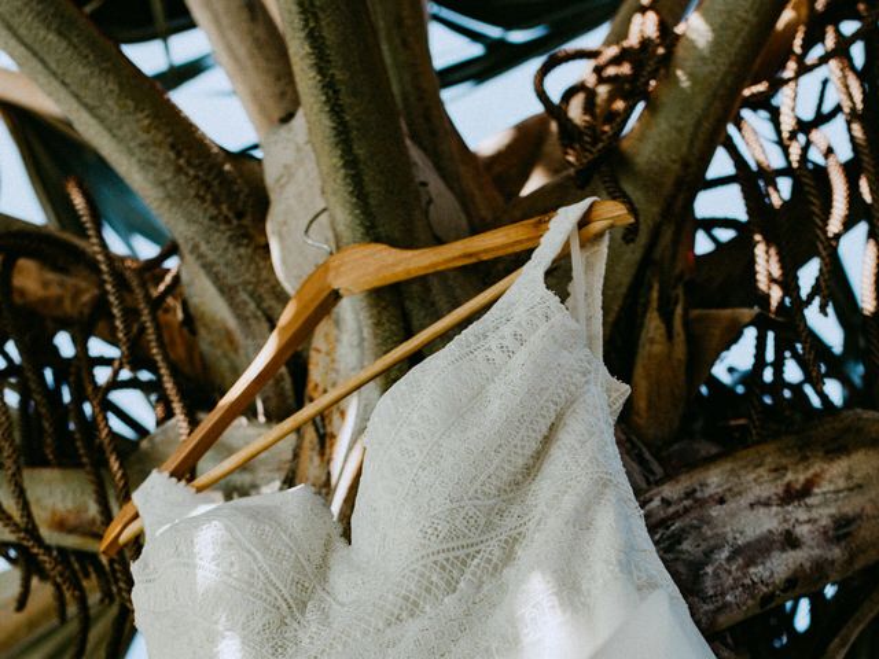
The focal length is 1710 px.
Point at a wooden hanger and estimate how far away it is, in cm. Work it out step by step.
Pixel: (315, 308)
Endpoints: (100, 547), (607, 201)
Span in pixels = sqrt((607 - 100)**2 + (547 - 201)**2) = 614 px
Actual span ~ 44.1 cm
Distance = focal length * actual span / span in pixels = 1710 * 44.1 / 614 = 122.8 cm
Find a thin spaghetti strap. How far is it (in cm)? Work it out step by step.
Pixel: (591, 293)
Endpoints: (591, 240), (592, 353)
Span in pixels = sqrt((592 - 591)**2 + (353 - 240)**2) = 113 px
Actual span ~ 7.5 cm
Distance = focal length * actual span / span in pixels = 1710 * 7.5 / 113 = 113.5 cm
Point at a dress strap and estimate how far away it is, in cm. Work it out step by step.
Pixel: (555, 238)
Endpoints: (528, 276), (592, 197)
Span in pixels = sqrt((592 - 528)**2 + (276 - 197)**2) = 102 px
Actual span ~ 6.7 cm
Distance = focal length * actual span / span in pixels = 1710 * 6.7 / 102 = 112.3 cm
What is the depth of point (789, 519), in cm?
119.6
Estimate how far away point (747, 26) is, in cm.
131.8
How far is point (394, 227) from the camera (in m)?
1.28
